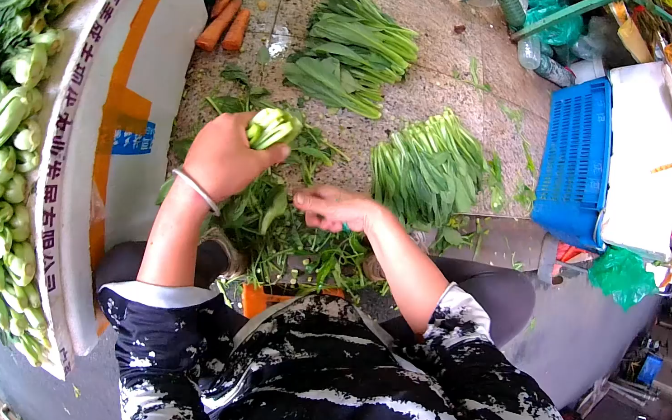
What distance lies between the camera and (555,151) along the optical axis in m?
0.71

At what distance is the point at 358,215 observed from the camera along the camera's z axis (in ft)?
1.30

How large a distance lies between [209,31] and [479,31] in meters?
0.77

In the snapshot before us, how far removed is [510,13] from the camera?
0.60 meters

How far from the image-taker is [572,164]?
2.056 feet

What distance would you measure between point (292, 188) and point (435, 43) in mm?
547

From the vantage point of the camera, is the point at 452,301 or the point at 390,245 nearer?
the point at 452,301

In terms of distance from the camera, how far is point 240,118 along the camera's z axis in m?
0.24

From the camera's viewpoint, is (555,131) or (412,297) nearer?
(412,297)

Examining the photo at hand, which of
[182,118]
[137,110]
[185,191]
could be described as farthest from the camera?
[182,118]

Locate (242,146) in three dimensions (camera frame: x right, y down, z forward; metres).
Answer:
(-0.087, -0.057, 0.242)

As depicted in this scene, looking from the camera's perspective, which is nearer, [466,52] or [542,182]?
[466,52]

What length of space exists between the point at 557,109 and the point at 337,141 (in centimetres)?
83.0

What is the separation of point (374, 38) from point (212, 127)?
40.9 cm

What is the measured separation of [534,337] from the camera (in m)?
1.19

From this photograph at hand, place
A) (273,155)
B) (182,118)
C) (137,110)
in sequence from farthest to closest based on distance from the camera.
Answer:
(182,118) > (137,110) > (273,155)

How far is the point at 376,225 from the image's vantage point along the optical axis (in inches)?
15.52

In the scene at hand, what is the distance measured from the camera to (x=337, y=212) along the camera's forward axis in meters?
0.40

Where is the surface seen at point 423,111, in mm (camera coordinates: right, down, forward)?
(217, -246, 639)

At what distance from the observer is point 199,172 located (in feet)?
0.69

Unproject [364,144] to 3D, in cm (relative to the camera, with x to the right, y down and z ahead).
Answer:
(6.3, -14.7, 60.9)

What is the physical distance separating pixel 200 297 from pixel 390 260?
258 mm

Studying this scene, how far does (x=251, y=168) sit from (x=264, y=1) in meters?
0.54
